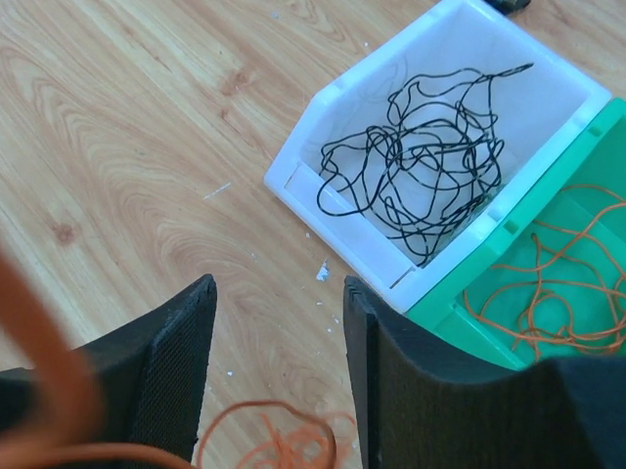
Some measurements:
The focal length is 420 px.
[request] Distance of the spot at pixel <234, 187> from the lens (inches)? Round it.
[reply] 12 inches
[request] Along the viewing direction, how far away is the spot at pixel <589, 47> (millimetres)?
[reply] 386 millimetres
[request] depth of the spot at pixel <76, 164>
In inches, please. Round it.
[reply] 11 inches
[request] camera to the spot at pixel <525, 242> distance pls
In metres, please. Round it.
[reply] 0.30 metres
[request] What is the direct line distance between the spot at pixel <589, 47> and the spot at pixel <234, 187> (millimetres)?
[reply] 347 millimetres
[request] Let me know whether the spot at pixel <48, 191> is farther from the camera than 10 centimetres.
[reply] yes
